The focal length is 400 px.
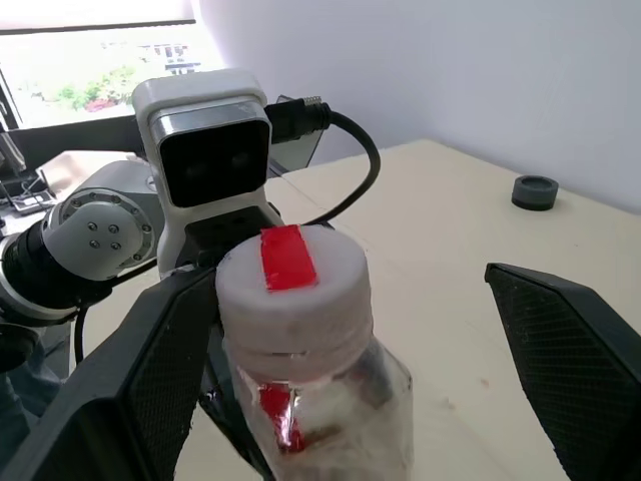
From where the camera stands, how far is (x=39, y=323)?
27.3 cm

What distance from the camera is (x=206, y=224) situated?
16.4 cm

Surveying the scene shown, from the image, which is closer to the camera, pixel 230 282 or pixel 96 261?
pixel 230 282

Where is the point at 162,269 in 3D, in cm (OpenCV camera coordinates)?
(-7.2, 1.3, 18.7)

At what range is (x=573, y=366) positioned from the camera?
0.07 meters

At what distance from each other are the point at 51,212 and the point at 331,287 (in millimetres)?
226

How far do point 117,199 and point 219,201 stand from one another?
10.2cm

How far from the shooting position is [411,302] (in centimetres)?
43.2

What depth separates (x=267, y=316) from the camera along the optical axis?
0.09 meters

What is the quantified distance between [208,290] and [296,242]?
26mm

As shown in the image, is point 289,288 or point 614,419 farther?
point 289,288

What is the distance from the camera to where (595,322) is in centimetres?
6.8

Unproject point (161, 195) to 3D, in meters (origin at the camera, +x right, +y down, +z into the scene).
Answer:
(-0.059, -0.018, 0.153)

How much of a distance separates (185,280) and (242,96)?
0.283 feet

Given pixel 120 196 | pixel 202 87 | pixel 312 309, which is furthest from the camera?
pixel 120 196

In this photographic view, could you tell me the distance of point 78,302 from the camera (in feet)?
0.87

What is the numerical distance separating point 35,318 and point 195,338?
252mm

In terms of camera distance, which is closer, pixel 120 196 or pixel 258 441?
pixel 258 441

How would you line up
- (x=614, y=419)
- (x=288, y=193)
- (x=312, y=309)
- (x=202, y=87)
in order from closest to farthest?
(x=614, y=419), (x=312, y=309), (x=202, y=87), (x=288, y=193)

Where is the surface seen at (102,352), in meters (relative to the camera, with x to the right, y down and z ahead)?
(-0.034, 0.018, 0.063)

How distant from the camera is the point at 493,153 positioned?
744 mm

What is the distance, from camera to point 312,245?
10.5 cm

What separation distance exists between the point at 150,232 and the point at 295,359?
17.8 cm
